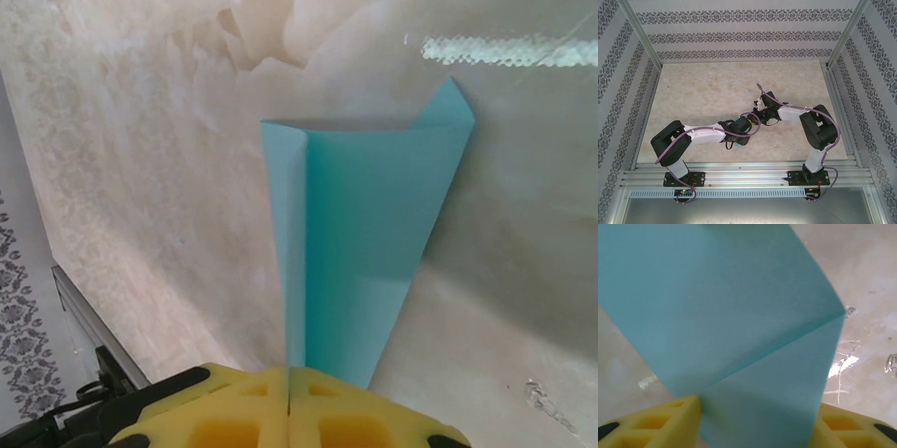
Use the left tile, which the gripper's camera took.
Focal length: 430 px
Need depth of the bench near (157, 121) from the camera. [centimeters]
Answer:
21.2 centimeters
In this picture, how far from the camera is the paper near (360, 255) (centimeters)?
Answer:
12.8 centimeters
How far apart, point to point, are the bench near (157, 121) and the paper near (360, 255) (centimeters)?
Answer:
13.5 centimeters
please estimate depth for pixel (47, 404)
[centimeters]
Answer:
70.8 centimeters
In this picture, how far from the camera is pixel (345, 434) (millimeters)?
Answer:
71 millimeters
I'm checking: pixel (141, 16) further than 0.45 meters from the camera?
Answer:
no
